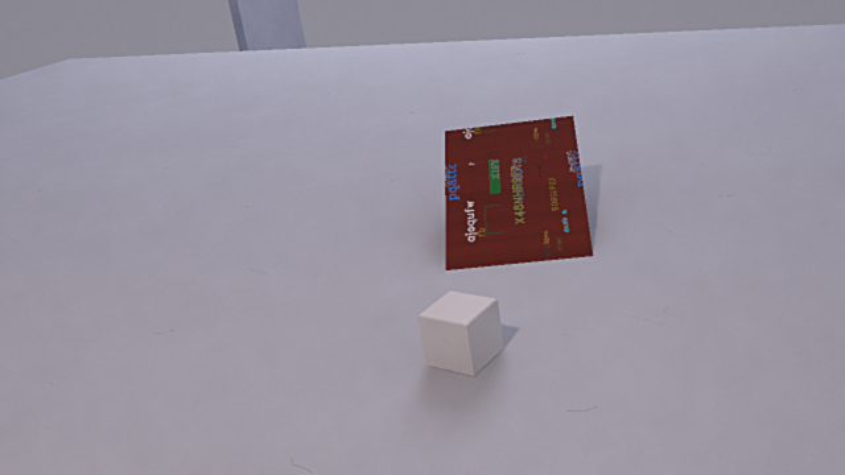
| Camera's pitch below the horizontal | 22 degrees |
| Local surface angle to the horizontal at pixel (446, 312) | 0 degrees |
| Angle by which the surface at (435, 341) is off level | 90 degrees |
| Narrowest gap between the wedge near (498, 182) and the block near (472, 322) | 6.3 cm |
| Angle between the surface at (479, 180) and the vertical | 63 degrees |
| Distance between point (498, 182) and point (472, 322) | 13.3 cm |
